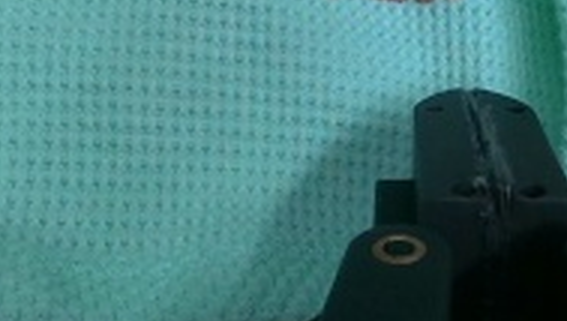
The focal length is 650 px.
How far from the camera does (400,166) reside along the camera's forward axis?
95 mm

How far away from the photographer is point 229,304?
9.0 centimetres

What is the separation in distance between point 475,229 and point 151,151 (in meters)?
0.045

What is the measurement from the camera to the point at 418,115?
9.1cm

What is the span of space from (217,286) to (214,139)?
0.78 inches

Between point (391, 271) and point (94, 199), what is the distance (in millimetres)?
44

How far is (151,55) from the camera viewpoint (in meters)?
0.095

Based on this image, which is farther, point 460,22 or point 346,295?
point 460,22

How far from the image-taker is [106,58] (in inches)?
3.73

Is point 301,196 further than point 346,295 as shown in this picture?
Yes

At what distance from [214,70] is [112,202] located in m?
0.022

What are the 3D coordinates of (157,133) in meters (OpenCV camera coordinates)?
(-0.017, -0.004, 0.094)

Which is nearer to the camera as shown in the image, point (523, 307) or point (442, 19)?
point (523, 307)

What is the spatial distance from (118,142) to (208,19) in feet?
0.069

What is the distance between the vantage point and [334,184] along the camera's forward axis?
0.307 feet

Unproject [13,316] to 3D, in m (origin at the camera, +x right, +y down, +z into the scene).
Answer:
(-0.033, 0.020, 0.093)

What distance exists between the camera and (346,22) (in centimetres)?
10.5

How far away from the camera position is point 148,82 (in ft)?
0.310

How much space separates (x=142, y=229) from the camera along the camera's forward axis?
0.301 ft

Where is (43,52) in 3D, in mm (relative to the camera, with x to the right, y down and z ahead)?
(-32, -15, 95)
